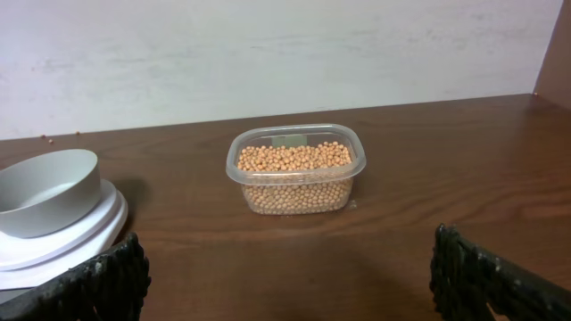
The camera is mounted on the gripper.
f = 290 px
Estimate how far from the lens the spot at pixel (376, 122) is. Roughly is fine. 55 cm from the camera.
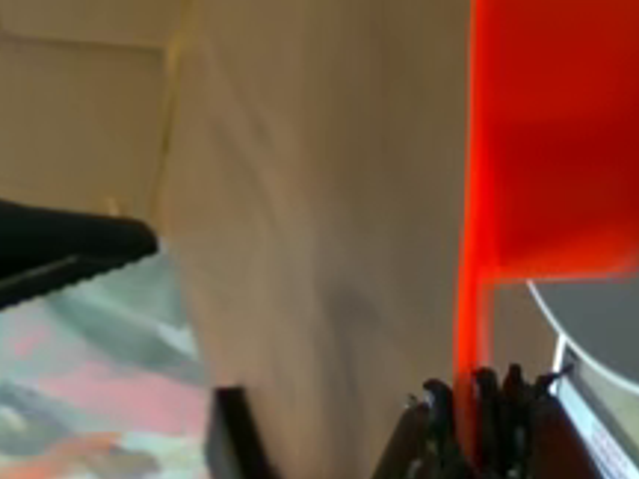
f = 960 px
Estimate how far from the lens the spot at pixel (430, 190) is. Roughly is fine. 44 cm from the camera.
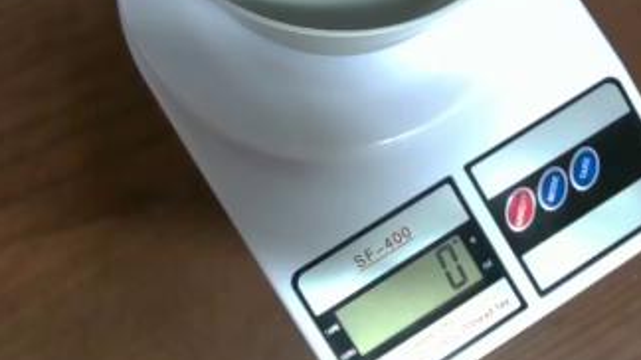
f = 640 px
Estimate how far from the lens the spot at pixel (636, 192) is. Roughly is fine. 23 cm from the camera.
